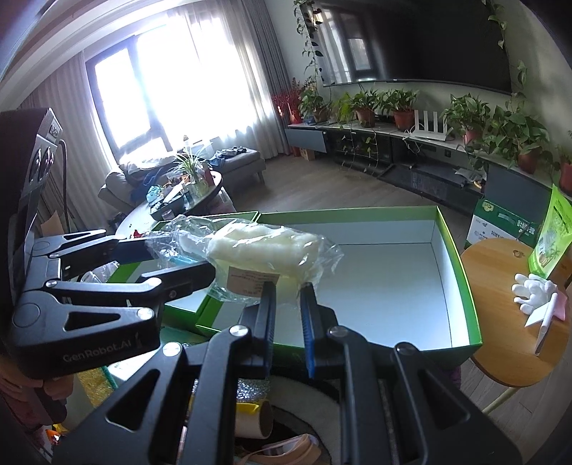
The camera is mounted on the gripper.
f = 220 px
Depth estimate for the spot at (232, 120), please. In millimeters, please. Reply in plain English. The camera is separated from the spot at (232, 120) by 2313 mm.
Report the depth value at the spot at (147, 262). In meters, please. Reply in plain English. The spot at (147, 262) has a depth from the camera of 0.393 m.
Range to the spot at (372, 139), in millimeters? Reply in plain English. From the viewpoint of this photo, the spot at (372, 139) is 1376 mm away.
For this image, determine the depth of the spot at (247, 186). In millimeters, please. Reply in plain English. The distance between the lens and the spot at (247, 186) is 2107 mm.
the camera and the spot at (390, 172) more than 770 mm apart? Yes.
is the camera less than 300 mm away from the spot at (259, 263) Yes.
